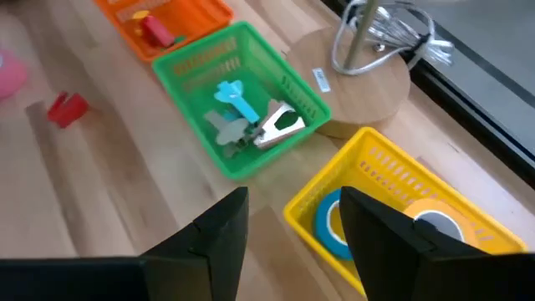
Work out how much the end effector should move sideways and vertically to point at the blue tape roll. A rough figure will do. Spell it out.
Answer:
four centimetres right; ten centimetres down
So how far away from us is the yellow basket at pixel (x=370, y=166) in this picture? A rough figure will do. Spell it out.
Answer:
twenty-seven centimetres
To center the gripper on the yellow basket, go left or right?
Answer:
right
